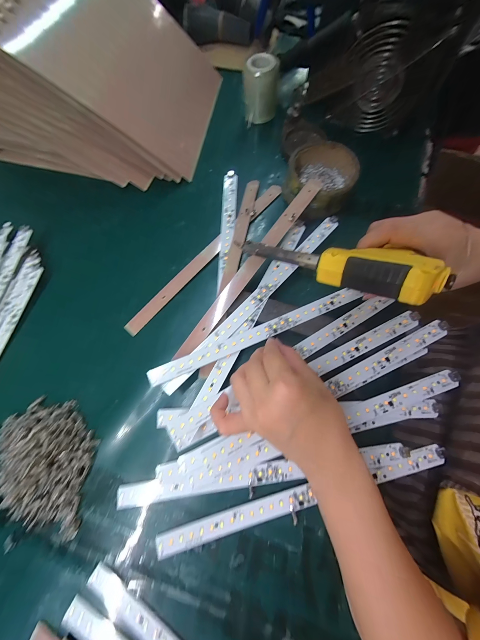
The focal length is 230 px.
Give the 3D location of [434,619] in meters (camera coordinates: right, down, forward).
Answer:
(0.128, 0.197, 0.151)

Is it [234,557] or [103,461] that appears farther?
[103,461]

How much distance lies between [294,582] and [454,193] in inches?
31.49

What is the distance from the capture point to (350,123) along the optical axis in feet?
1.14

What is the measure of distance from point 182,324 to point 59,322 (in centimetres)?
14.8

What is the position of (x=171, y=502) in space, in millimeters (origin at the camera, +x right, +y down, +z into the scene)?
(-68, 180, 228)

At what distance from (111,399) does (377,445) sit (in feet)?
0.93

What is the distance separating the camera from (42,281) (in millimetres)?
293

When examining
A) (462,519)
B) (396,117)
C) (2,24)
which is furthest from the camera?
(396,117)

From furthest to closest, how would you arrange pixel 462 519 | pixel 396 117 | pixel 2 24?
1. pixel 396 117
2. pixel 2 24
3. pixel 462 519

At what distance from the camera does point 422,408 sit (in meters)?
0.23

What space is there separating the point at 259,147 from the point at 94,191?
25.4 centimetres

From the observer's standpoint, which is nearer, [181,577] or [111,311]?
[181,577]

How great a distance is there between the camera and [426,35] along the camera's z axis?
0.25 m

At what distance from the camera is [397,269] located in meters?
0.17

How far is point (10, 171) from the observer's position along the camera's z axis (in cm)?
36.1

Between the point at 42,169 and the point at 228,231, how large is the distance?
0.32 meters

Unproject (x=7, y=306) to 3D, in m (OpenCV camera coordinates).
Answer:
(-0.288, -0.016, 0.285)

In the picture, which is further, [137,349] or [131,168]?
[131,168]

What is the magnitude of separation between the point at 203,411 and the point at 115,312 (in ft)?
0.54

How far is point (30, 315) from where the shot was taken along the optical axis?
282mm

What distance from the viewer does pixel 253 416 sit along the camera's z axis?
0.608 ft

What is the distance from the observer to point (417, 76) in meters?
0.28
